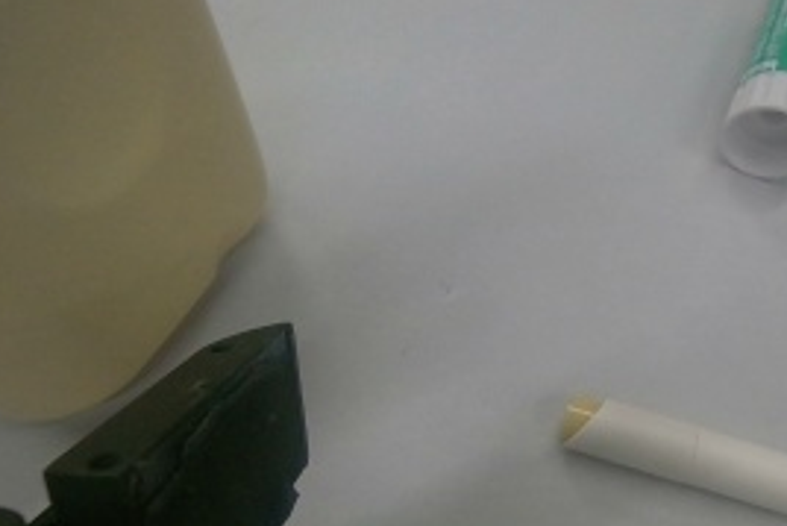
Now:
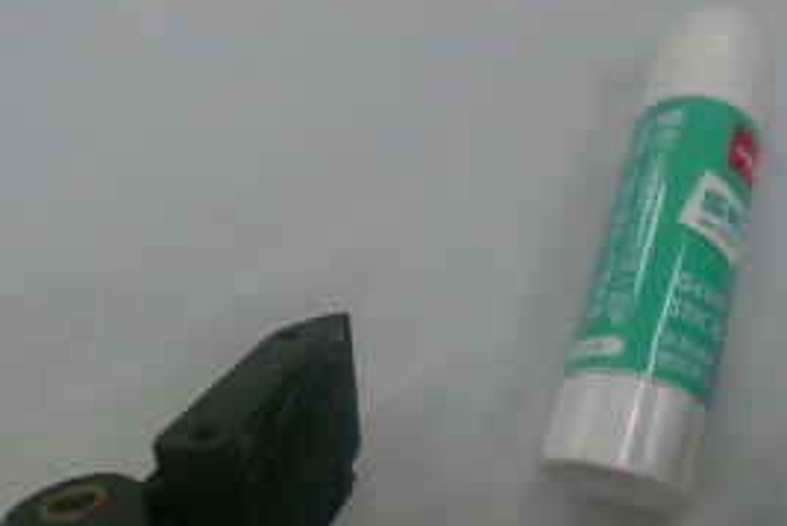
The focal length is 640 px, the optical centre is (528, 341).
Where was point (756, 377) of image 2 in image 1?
out of view
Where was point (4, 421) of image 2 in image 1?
[391, 101]
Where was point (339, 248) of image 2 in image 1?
[582, 44]
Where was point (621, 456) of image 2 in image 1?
[779, 104]
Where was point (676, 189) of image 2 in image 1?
out of view
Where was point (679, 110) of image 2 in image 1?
out of view
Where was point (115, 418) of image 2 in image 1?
[456, 107]
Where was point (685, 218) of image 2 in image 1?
out of view
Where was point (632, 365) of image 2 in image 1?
[783, 70]
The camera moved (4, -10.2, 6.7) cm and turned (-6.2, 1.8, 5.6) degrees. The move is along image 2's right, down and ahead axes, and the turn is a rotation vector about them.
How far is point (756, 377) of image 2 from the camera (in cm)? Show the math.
Match in image 1: out of view, so can't triangulate
Depth ≈ 12.5 cm
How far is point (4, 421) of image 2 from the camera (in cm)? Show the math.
Match in image 1: (391, 101)
Lens distortion: small
Without the rotation = (391, 101) rotated by (6.2, -1.8, -5.6) degrees = (335, 33)
Shift in y = 33 - 421 = -388 px
Pixels from centre = 33 - 341 = -308 px
Depth = (focal length · move down - pixels from centre · move ahead) / shift = (640 · (-10.2) - (-308) · 6.7) / (-388) = (-6528 - (-2063.6)) / (-388) = -4464.4 / (-388) = 11.5 cm
